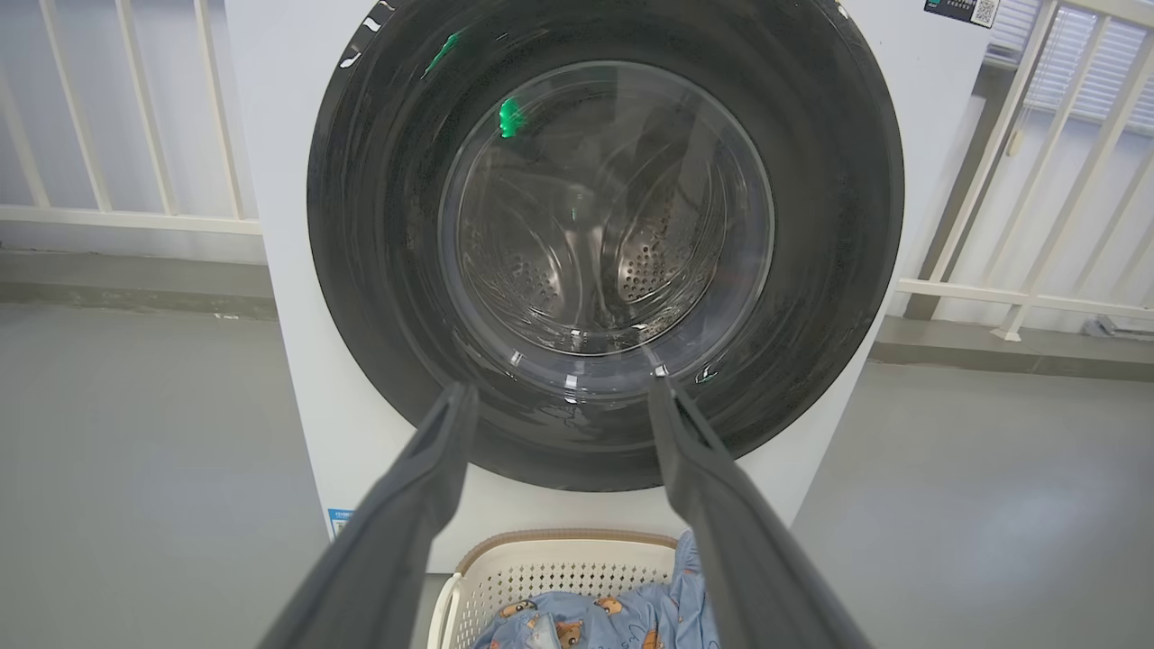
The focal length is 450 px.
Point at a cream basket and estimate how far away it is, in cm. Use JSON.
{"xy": [590, 562], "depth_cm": 49.7}
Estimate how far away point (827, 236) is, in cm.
34.3
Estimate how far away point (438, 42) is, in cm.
27.5
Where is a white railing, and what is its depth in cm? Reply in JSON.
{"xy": [1031, 294], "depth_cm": 110.5}
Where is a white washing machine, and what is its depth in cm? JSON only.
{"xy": [595, 190], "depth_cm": 38.2}
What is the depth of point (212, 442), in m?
0.722
